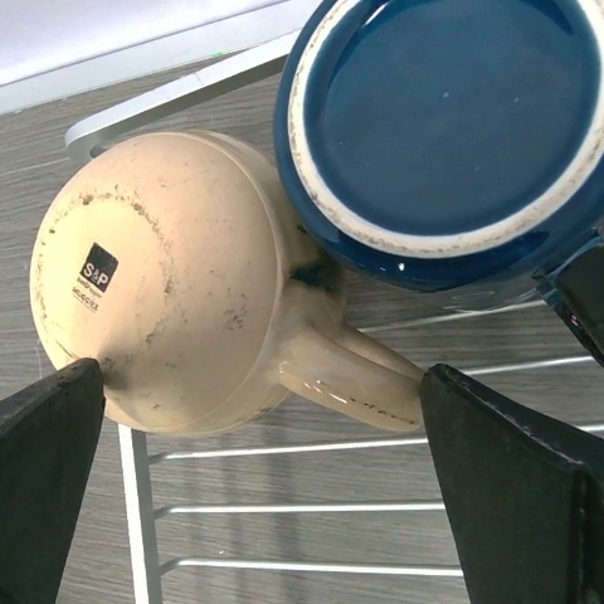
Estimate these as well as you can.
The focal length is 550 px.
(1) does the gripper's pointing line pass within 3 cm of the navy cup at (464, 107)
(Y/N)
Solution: N.
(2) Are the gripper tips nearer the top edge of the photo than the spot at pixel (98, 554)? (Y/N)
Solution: Y.
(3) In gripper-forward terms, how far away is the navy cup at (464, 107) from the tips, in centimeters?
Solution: 2.5 cm ahead.
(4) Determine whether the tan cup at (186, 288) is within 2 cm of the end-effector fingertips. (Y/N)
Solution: N.
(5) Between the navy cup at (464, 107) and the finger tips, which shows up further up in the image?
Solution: In the image, the navy cup at (464, 107) appears further up.
